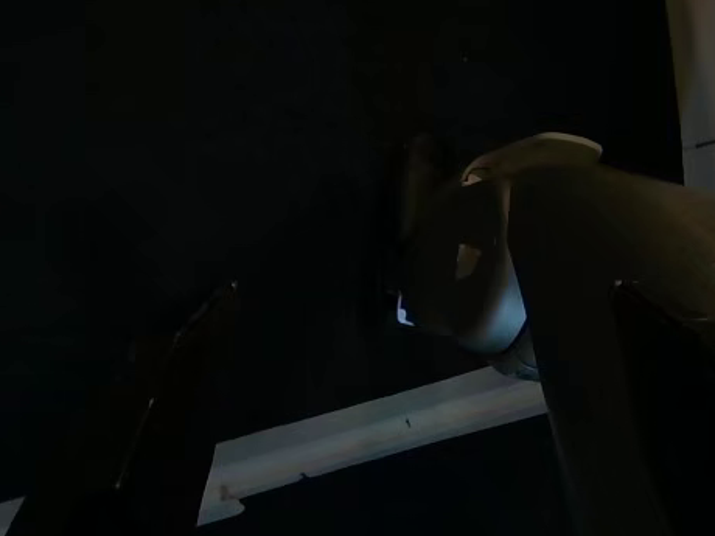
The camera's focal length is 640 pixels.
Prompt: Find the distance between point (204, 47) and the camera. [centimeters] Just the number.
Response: 54.6

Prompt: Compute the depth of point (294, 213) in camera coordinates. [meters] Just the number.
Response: 0.591

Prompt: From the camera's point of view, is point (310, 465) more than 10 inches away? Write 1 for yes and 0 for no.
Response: 1

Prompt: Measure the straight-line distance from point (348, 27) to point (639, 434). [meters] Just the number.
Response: 0.520

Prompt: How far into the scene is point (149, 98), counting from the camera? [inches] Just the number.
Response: 21.7

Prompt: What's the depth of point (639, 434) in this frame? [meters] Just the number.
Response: 0.097

